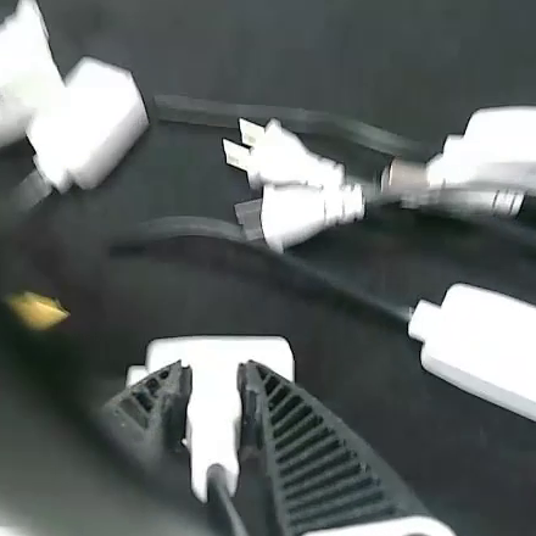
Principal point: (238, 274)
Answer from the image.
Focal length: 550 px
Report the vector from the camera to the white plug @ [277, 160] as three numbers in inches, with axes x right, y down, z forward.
0.6, -1.8, 8.7
